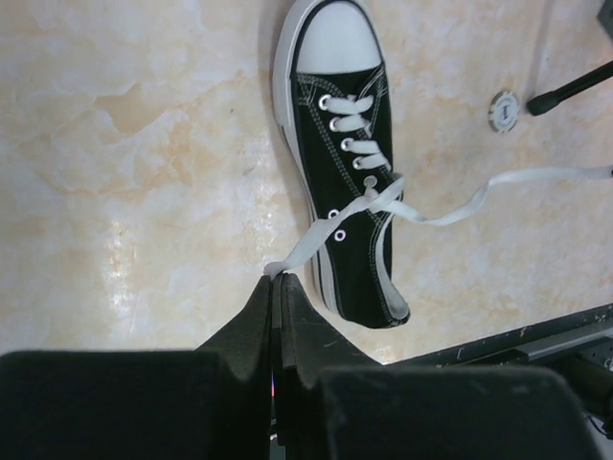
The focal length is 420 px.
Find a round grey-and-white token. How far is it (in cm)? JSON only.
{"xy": [505, 105], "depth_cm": 39.9}
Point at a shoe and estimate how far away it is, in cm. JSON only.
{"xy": [330, 83], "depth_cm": 27.6}
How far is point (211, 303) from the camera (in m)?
0.324
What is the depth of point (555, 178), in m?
0.461
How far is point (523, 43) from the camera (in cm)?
39.4
